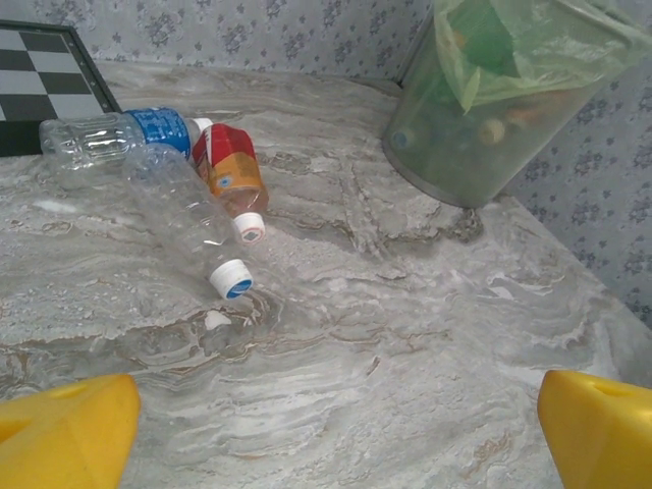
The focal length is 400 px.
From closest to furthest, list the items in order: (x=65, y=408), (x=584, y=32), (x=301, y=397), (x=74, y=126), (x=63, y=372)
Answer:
(x=65, y=408), (x=63, y=372), (x=301, y=397), (x=74, y=126), (x=584, y=32)

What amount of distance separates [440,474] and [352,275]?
202mm

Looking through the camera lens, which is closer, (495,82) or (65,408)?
(65,408)

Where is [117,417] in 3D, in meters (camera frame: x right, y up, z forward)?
(-0.046, -0.037, 0.086)

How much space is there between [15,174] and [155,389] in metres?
0.24

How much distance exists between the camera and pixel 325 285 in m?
0.41

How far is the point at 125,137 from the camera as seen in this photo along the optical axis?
1.199 feet

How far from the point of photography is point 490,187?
1.957ft

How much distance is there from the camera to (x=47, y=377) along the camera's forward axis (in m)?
0.27

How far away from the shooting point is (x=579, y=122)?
68.0 centimetres

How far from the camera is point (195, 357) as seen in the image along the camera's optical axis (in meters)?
0.31

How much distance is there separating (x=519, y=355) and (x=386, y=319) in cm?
16.6

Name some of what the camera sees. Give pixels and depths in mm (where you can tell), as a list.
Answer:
- blue-labelled bottle [113, 138]: 360 mm
- table [428, 337]: 416 mm
- orange-brown bottle [229, 173]: 387 mm
- clear bottle [188, 218]

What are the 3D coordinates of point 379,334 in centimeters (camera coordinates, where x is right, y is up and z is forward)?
(4.8, -8.9, 39.6)

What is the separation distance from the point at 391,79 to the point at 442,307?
2.088 ft

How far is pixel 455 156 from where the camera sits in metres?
0.55

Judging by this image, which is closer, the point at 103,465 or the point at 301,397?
the point at 103,465

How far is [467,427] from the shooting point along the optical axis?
1.188 feet
